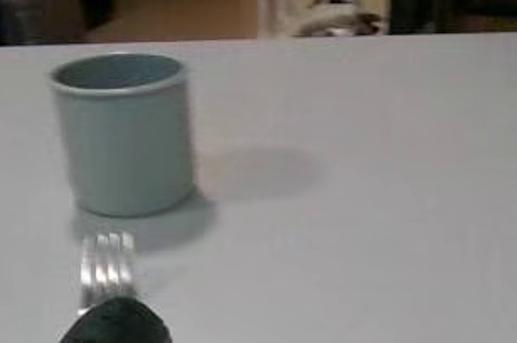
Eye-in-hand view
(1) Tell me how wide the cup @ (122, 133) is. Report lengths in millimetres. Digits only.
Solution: 71
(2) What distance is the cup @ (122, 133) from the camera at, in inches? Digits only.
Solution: 14.5
